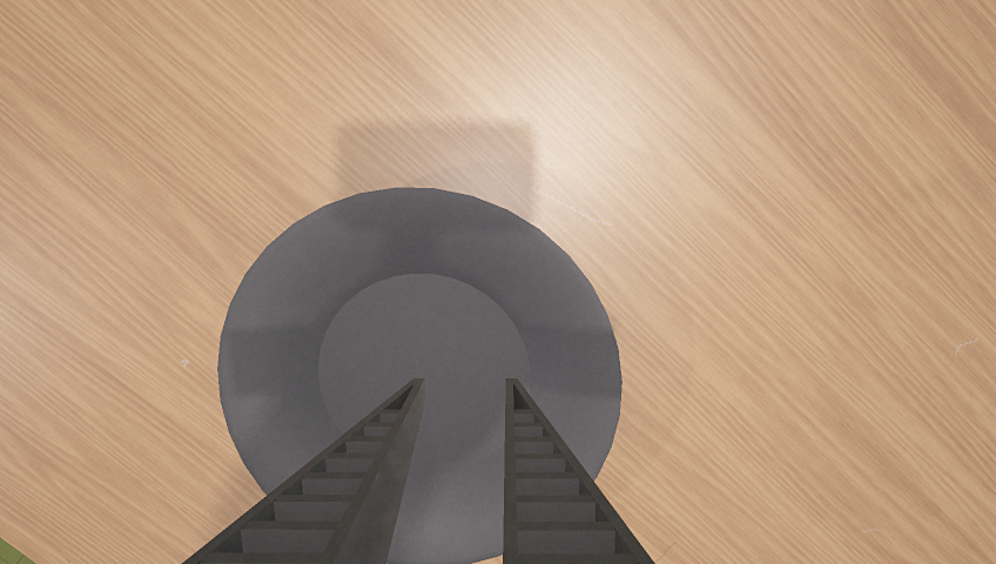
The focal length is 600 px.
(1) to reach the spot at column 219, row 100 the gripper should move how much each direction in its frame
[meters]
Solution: 0.091 left / 0.069 up / 0.089 forward
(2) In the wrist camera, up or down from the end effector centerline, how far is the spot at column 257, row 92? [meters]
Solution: 0.071 up
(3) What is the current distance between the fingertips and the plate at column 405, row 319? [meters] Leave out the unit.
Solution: 0.087
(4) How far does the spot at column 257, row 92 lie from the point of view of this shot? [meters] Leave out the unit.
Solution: 0.206
